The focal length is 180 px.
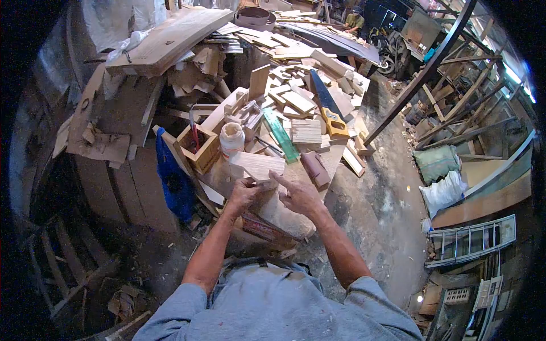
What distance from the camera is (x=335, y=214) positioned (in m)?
1.518

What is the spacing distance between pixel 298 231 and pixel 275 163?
0.228 meters

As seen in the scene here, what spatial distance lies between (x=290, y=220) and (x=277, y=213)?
1.93 inches

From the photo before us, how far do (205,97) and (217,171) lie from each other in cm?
55.5

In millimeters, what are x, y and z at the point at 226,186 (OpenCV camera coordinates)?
(-168, 34, 566)

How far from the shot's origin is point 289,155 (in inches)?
24.73

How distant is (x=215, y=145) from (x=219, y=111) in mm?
125

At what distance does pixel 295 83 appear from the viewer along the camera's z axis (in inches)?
31.25

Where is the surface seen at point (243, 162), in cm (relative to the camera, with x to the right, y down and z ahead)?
(-9.7, -4.1, 49.7)

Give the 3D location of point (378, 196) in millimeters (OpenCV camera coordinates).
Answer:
(1100, 221, 1669)

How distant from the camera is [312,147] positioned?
26.15 inches

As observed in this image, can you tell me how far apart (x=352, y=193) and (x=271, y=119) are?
4.206 ft

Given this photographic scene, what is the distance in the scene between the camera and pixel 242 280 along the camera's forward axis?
14.57 inches

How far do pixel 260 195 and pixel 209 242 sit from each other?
9.35 inches

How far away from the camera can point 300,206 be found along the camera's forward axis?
45.0cm

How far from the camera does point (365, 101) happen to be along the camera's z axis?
2.277 m

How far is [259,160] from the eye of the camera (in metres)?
0.507

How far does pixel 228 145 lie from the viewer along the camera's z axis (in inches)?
19.32
